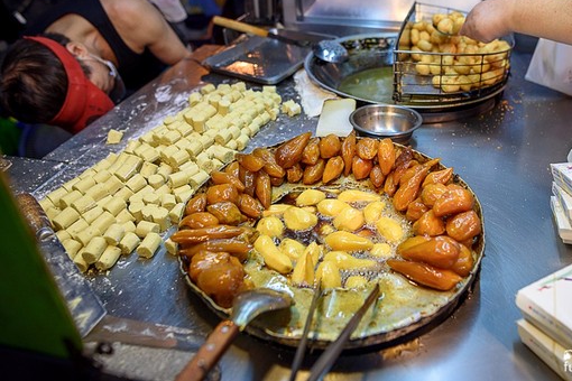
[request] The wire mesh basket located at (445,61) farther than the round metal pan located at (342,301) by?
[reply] 55.0 centimetres
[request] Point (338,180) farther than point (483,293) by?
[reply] 21.3 centimetres
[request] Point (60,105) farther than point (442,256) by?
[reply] 65.7 centimetres
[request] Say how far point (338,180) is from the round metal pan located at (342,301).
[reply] 33.9 centimetres
